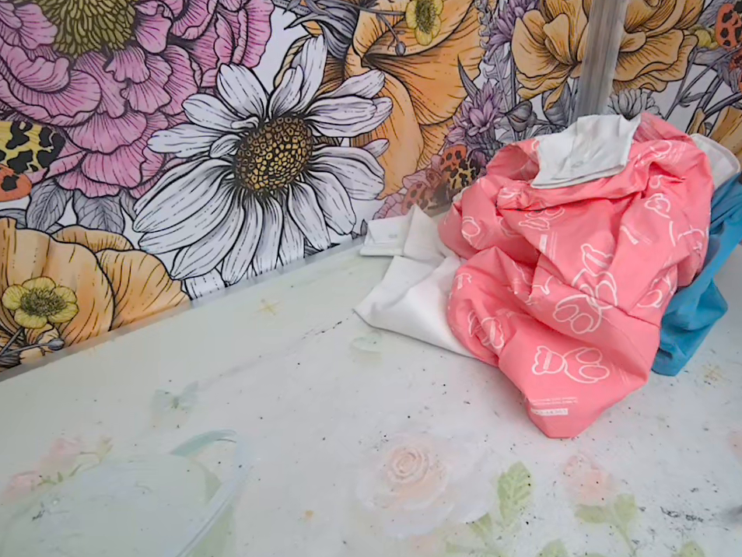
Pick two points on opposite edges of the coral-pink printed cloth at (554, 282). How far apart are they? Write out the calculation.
True size ≈ 29.8 cm
Edge pixels: (475, 355), (700, 150)
Apparent size = √((700 - 475)² + (355 - 150)²) = 304 px
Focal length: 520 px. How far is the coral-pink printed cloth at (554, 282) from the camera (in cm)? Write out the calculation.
Distance from the camera = focal length · true size / apparent size = 520 · 29.8 / 304 = 51.0 cm
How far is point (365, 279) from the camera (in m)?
0.659
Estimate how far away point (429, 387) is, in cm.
52.2
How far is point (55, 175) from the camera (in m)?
0.509
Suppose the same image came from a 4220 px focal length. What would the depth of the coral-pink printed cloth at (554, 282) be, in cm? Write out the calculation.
Distance from the camera = focal length · true size / apparent size = 4220 · 29.8 / 304 = 413.7 cm
